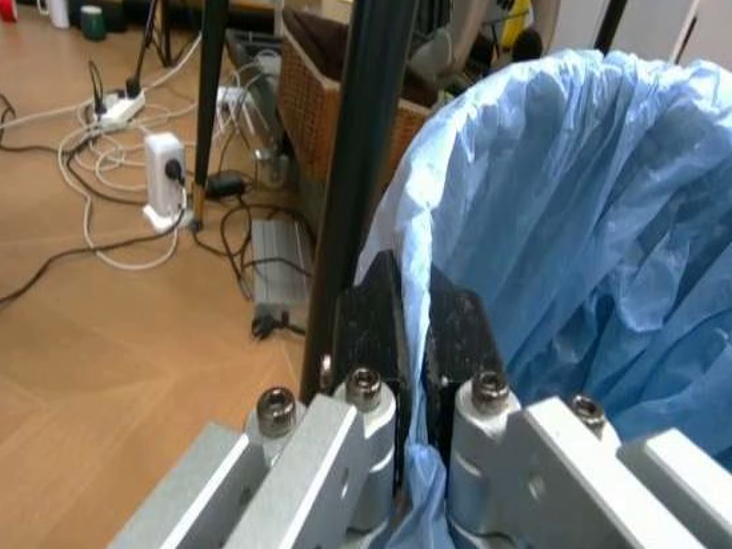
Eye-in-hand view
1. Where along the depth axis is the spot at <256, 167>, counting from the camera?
126.8 centimeters
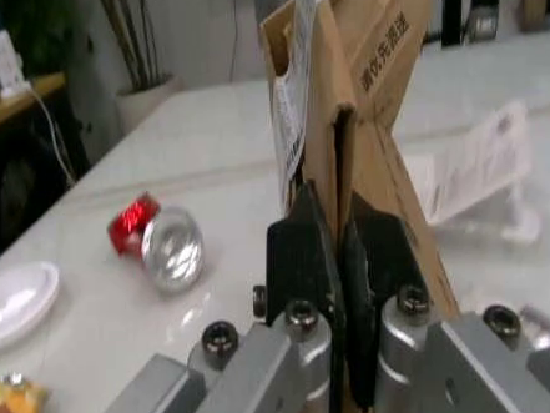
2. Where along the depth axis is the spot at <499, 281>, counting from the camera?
29.2 centimeters
